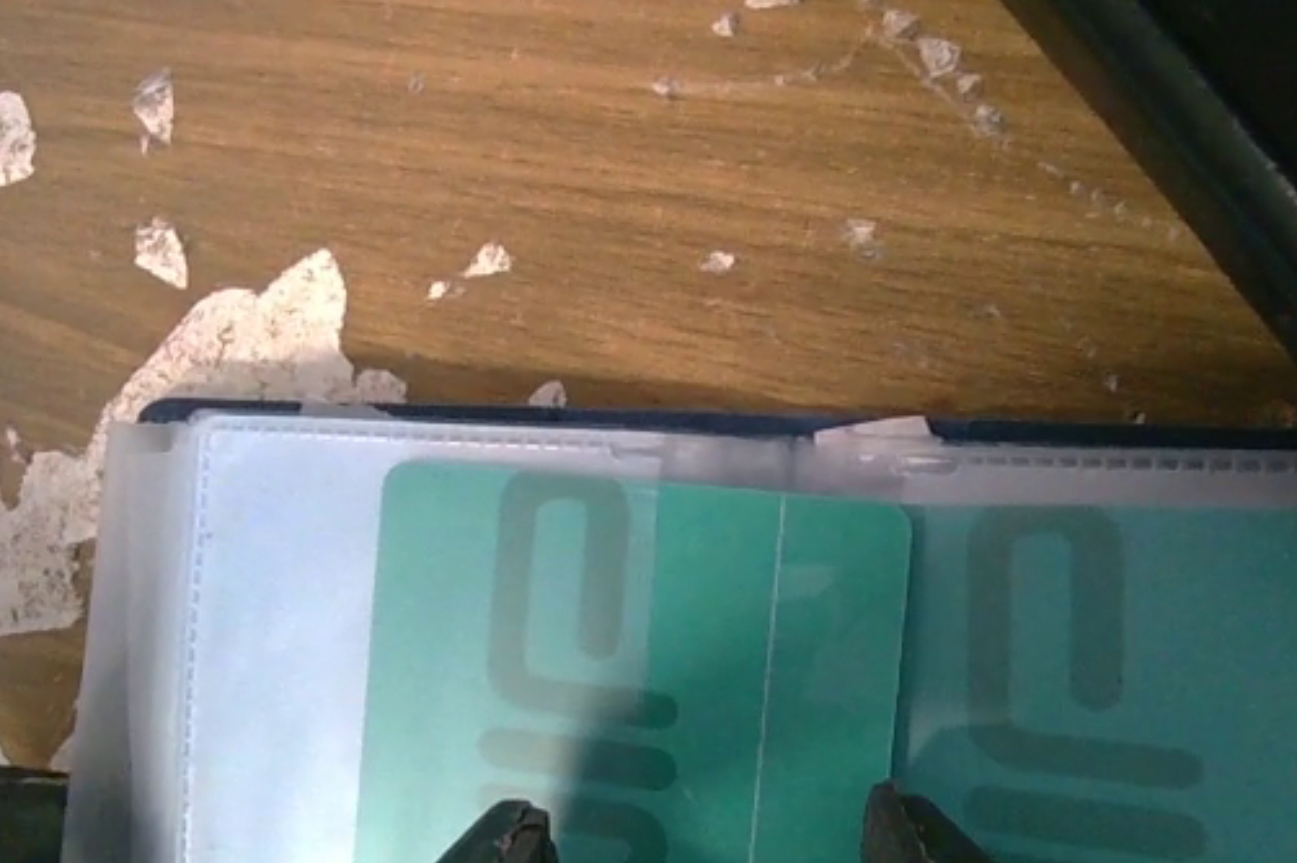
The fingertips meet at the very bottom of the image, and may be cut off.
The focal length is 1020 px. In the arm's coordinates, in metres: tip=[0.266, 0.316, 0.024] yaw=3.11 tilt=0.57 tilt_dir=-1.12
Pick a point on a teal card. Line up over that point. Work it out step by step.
Teal card: pixel (654, 665)
Spot straight below the gripper: (716, 852)
Error right in the picture: about -0.007 m
Error up in the picture: about 0.018 m
Picture right, in the arm's axes = (cos(yaw), sin(yaw)) = (cos(3.11), sin(3.11)) = (-1.000, 0.032)
Picture up, in the arm's axes = (-sin(yaw), cos(yaw)) = (-0.032, -1.000)
Move = error right * picture right + error up * picture up = -0.007 * (-1.000, 0.032) + 0.018 * (-0.032, -1.000) = (0.006, -0.018) m
Goal = tip + move = (0.266, 0.316) + (0.006, -0.018) = (0.272, 0.298) m
Length of the move = sqrt(0.006^2 + (-0.018)^2) = 0.019 m
Already lined up (within 0.02 m)? 0.019 < 0.02, so yes
